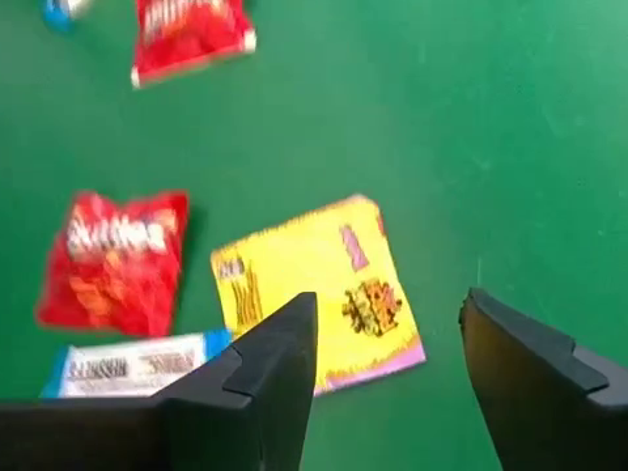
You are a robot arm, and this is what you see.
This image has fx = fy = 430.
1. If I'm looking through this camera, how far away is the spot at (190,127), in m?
0.248 m
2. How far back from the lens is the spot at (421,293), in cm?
17.4 cm
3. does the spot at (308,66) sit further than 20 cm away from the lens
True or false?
true
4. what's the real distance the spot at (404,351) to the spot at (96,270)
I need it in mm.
156 mm
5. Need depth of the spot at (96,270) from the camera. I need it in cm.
22.1 cm
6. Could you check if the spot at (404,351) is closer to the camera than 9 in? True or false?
true
